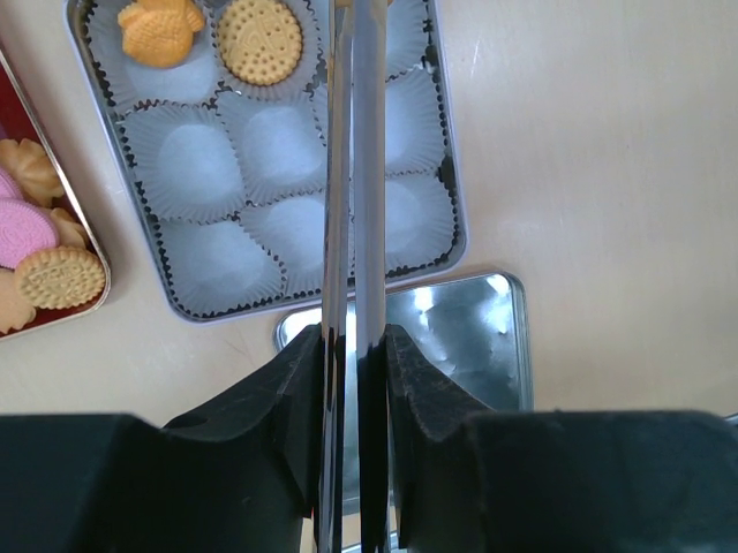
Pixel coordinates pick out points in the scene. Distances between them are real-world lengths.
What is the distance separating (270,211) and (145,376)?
155 mm

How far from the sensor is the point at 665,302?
356mm

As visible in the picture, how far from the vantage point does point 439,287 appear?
0.330 m

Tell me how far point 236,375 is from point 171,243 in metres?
0.114

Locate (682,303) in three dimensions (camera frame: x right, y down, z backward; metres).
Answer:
(0.248, 0.017, -0.358)

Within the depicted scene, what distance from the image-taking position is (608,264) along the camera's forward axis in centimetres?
34.1

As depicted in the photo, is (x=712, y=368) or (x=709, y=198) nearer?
(x=709, y=198)

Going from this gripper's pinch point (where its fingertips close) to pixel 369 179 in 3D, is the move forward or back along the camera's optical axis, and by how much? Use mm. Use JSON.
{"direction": "back", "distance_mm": 28}

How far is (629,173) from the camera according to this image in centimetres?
32.1

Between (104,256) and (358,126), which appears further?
(104,256)

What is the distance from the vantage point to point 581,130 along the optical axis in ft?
1.012

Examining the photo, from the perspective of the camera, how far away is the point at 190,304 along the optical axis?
10.87 inches

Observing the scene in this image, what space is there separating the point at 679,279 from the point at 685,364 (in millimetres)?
79

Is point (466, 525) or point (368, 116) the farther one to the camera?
point (368, 116)

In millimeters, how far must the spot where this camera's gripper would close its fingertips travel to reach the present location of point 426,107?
172

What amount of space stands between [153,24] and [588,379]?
386 millimetres

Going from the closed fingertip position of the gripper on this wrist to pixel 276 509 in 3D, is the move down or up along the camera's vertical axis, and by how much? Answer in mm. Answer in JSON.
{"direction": "down", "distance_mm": 19}

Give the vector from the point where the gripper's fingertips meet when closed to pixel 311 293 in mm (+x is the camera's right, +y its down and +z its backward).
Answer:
(-32, -10, -137)

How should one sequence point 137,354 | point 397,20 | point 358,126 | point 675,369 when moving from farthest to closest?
point 675,369
point 137,354
point 397,20
point 358,126

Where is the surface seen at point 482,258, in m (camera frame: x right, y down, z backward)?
(0.080, -0.018, -0.328)

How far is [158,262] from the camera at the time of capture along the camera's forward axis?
25.7cm

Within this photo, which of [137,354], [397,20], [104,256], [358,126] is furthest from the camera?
[137,354]

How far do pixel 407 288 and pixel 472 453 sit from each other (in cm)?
29.6

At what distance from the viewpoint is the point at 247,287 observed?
0.306 metres

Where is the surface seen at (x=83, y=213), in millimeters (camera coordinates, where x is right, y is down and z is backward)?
(-176, -42, -272)

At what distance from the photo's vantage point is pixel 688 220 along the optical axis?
337 mm

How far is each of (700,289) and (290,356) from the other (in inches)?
14.69
